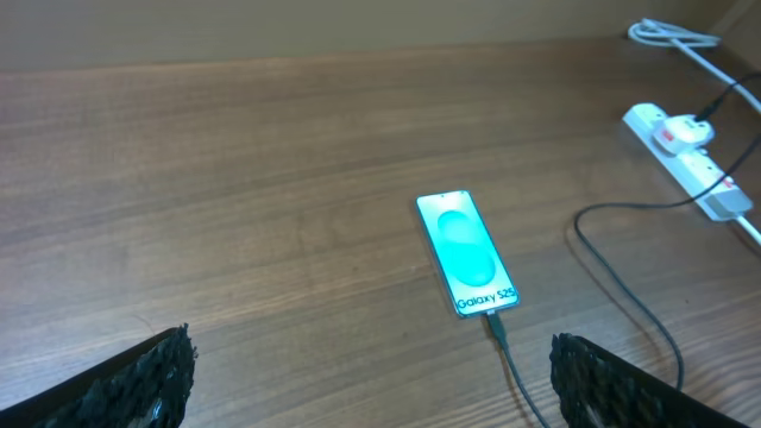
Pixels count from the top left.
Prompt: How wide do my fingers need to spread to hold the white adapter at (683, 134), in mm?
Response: About 48 mm across.

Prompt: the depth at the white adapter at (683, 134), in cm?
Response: Somewhere near 52.2 cm.

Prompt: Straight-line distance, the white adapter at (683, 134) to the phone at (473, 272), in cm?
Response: It's about 37.8 cm.

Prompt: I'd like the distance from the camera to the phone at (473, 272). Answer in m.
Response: Looks like 0.404 m.

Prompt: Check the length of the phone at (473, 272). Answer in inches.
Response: Best guess, 5.6 in.

